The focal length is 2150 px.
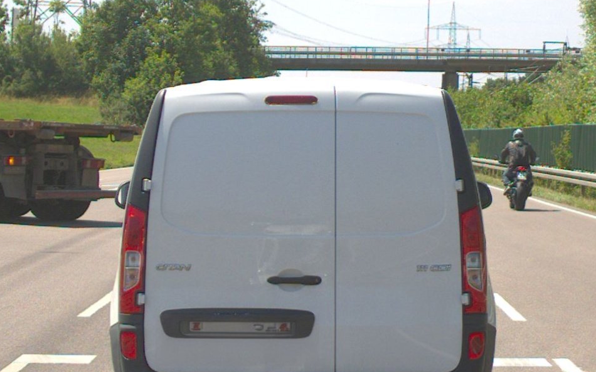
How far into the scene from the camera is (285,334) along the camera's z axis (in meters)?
9.33

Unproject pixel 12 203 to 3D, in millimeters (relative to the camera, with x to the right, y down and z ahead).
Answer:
(-4696, 289, 35427)

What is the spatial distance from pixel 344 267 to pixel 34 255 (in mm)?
16797

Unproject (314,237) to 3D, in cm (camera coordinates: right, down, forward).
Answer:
(7, 22, 933)

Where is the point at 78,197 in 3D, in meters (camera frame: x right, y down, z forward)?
(-3.55, 0.18, 34.91)

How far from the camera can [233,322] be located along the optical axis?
30.6ft

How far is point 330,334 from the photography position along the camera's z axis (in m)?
9.22

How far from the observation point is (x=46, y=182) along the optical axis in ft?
116

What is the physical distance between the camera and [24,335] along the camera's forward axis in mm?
15869

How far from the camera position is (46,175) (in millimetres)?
35441

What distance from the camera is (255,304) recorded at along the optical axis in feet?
30.7

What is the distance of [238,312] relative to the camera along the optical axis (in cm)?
936

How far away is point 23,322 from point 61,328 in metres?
0.68

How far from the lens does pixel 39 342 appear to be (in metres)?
15.4

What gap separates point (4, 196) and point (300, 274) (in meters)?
27.1
